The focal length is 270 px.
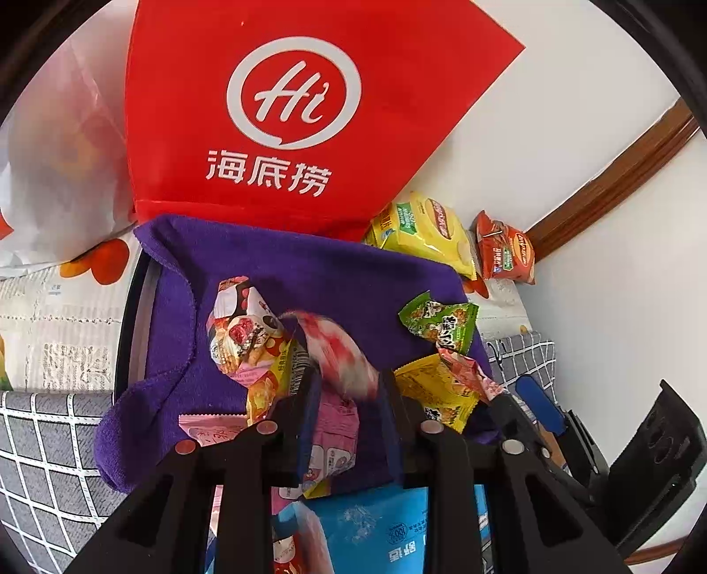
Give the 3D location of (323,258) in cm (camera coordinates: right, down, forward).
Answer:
(-2.4, -4.6, 25.4)

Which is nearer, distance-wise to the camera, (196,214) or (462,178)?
(196,214)

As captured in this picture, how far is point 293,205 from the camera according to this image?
211 millimetres

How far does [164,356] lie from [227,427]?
6.9 cm

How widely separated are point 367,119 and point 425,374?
0.647 ft

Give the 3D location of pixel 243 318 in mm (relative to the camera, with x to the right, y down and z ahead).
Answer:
(-60, 7, 146)

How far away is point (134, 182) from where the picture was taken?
14.4cm

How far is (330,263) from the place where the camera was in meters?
0.260

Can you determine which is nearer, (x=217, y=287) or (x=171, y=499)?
(x=171, y=499)

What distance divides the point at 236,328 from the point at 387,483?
14.6 centimetres

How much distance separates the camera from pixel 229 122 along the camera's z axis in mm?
133

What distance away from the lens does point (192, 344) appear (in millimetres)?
177

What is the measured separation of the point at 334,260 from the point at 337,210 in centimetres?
5.1

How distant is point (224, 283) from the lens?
0.171 m

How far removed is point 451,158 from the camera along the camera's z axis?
31.7 centimetres

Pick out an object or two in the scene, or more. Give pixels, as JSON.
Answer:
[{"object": "red-white pack", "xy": [336, 349]}]

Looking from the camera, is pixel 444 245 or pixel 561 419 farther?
pixel 444 245

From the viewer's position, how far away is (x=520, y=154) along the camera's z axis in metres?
0.308
